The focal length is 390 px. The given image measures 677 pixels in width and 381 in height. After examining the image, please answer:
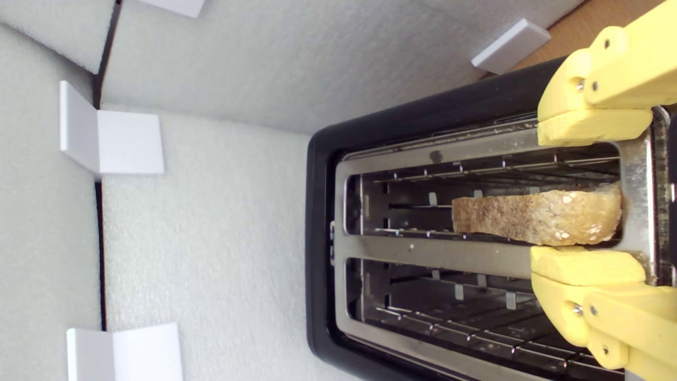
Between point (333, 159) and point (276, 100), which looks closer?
point (333, 159)

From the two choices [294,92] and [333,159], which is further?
[294,92]

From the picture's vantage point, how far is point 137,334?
13.19 inches

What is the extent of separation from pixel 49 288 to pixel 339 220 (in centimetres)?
22.2

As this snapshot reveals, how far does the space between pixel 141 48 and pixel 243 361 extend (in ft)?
0.978

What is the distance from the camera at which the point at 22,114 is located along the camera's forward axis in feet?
0.960

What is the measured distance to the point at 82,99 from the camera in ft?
1.172

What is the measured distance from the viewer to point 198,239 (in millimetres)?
394

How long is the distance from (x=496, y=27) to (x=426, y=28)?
8.1 cm

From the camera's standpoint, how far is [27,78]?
30.1 cm

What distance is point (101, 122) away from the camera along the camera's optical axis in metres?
0.372

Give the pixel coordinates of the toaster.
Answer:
[423, 254]

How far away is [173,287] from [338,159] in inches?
7.63

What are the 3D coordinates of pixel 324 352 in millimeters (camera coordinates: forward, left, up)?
(355, 3, -136)

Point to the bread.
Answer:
[534, 216]

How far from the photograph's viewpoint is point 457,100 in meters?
0.259

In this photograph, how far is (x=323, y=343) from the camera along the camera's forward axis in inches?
13.88

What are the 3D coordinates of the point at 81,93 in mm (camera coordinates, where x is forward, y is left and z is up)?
(359, 224, 98)
